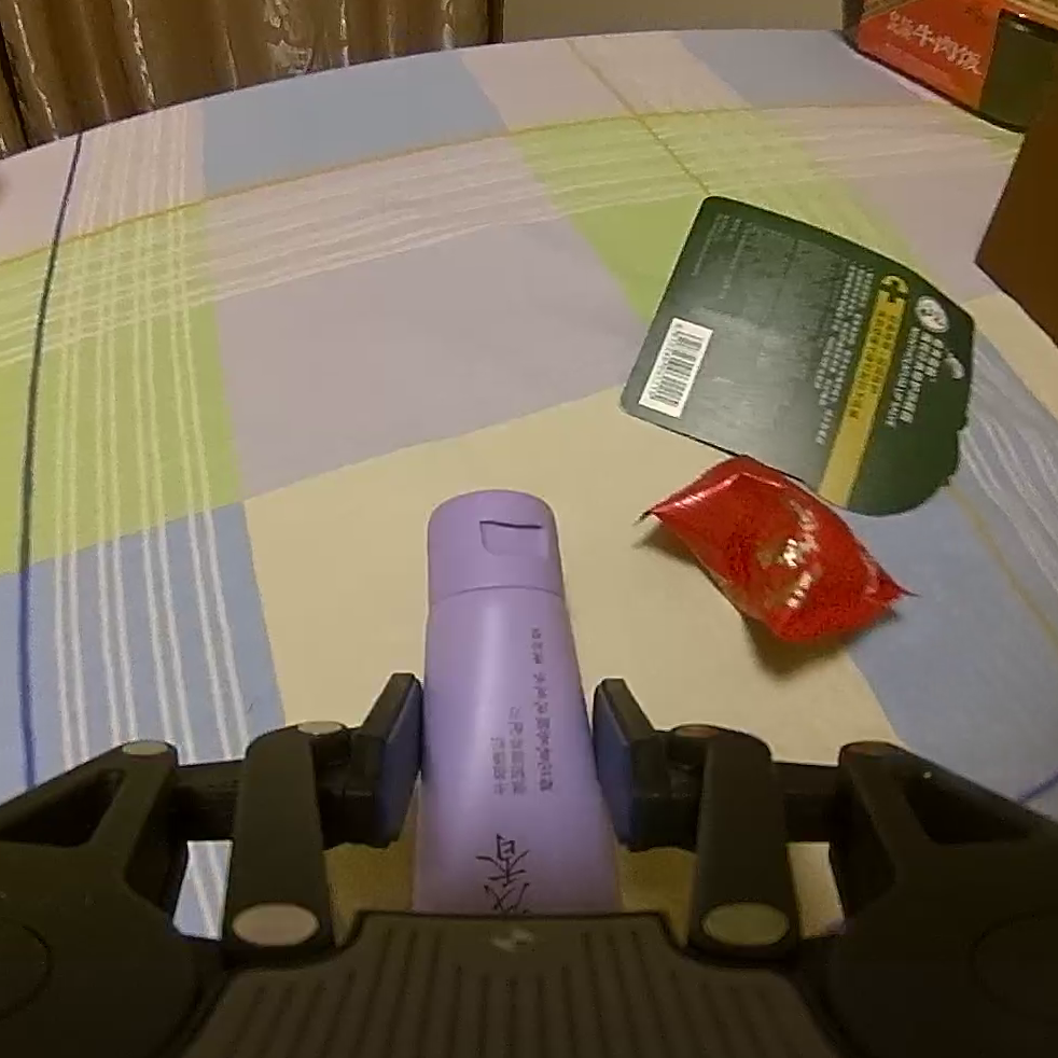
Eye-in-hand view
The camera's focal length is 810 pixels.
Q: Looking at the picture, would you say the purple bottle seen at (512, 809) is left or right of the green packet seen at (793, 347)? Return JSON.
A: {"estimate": "left"}
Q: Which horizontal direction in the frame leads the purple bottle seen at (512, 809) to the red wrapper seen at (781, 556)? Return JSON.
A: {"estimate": "right"}
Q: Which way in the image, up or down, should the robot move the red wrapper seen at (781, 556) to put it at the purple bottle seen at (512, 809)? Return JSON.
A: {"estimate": "down"}
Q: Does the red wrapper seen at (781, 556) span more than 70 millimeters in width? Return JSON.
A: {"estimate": false}
